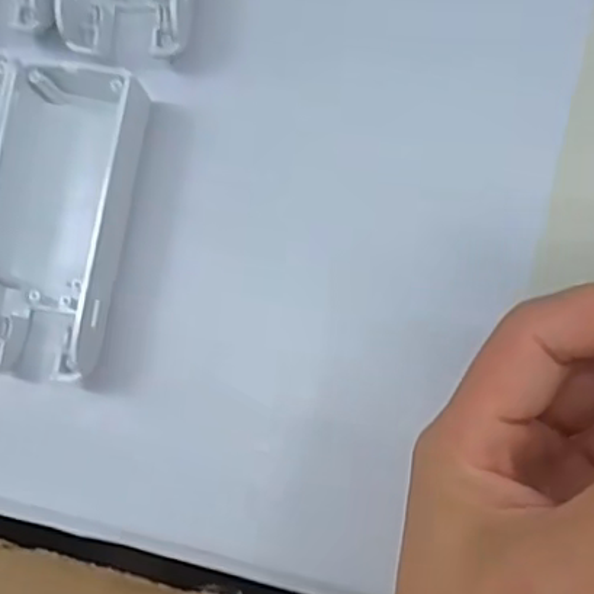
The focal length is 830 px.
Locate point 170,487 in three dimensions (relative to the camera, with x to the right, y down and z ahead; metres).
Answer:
(-0.045, 0.069, 0.294)

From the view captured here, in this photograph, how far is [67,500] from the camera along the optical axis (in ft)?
0.972

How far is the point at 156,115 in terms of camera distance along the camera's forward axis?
0.312 m

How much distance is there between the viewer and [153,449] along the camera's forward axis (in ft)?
0.975

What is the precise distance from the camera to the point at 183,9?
31.5cm

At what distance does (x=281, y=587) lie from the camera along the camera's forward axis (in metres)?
0.283

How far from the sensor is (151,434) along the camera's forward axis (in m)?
0.298

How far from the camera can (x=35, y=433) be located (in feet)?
0.993

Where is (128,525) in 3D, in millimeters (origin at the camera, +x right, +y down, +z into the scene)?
(-60, 82, 292)

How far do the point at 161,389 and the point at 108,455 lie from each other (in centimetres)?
3.0

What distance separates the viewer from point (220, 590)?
0.292 meters

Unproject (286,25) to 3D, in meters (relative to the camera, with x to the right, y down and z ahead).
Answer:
(-0.004, -0.102, 0.323)

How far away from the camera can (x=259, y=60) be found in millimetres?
321

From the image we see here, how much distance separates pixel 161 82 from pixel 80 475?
14.8cm

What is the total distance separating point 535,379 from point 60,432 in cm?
17.8

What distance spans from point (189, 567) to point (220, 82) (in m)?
0.180
